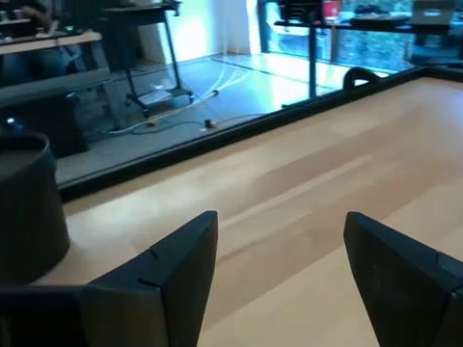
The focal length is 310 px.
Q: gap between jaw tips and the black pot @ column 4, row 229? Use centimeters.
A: Around 22.5 centimetres
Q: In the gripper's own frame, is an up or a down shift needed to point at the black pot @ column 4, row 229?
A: Down
